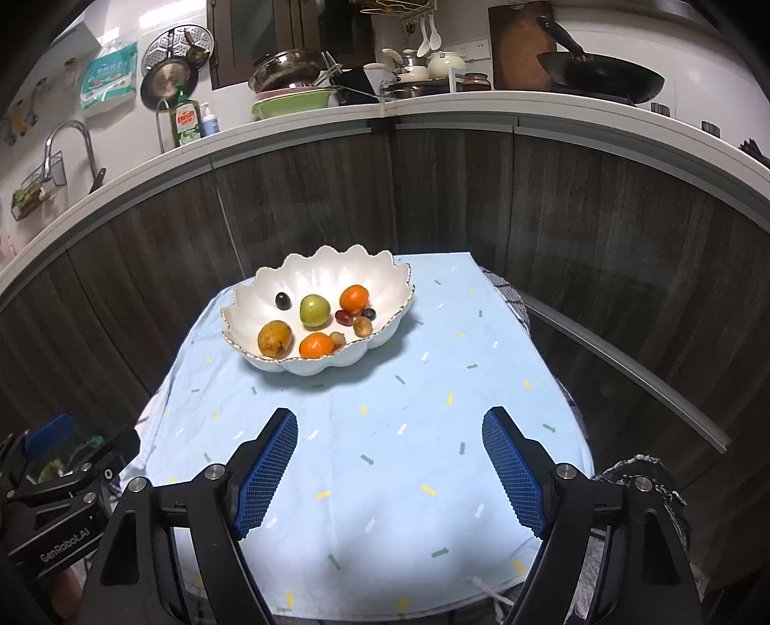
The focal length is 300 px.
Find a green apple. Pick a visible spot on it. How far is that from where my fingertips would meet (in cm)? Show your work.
Where the fingertips would meet: at (392, 412), depth ≈ 12.9 cm
Green apple: at (315, 310), depth ≈ 41.2 cm
Ahead = object depth - fingertip depth = 41.2 - 12.9 = 28.3 cm
Right of the fingertips ≈ -10.6 cm
Down from the fingertips ≈ -6.6 cm
Total distance = sqrt(ahead^2 + right^2 + down^2) = sqrt(28.3^2 + (-10.6)^2 + (-6.6)^2) = 30.9 cm
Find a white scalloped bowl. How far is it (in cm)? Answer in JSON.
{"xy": [390, 284], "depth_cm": 45.6}
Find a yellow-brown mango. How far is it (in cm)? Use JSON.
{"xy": [275, 339], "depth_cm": 37.0}
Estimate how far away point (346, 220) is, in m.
0.73
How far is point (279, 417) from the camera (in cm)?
10.1
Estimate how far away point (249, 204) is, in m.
0.56
